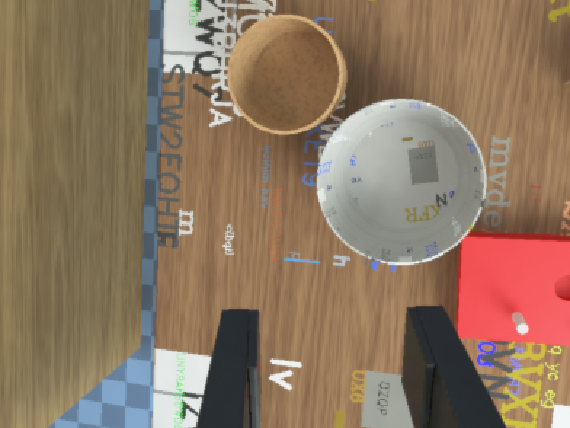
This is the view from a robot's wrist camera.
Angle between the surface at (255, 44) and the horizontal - 86°
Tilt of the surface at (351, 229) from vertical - 13°
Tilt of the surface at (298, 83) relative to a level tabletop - 0°
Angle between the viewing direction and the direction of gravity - 14°
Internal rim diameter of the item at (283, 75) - 7.4 cm
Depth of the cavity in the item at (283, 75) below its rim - 5.2 cm
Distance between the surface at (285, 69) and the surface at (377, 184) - 10.9 cm
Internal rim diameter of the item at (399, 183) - 10.7 cm
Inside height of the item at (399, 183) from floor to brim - 5.4 cm
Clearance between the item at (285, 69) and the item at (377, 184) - 1.1 cm
